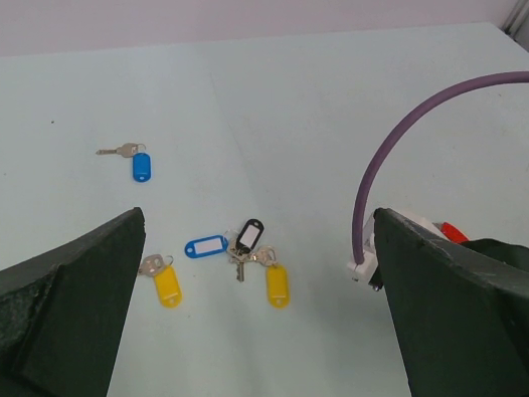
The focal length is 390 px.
Query: After swapping the positions of the yellow tag at pixel 277,274 and the key tag at pixel 154,268 in an editor, which side of the key tag at pixel 154,268 is the yellow tag at pixel 277,274 on, left or right?
Result: left
Query: If the picture were rotated 270 degrees clockwise, would the blue tag at pixel 141,159 appear above or below the yellow tag at pixel 277,274?
Result: below
Query: With y pointing up, when moving the mouse from the yellow tag at pixel 277,274 to the blue tag at pixel 141,159, is the vertical offset negative or positive?
Result: positive
Query: If this photo were flipped top to bottom, which half would the key tag at pixel 154,268 appear in, left or right?
Result: left
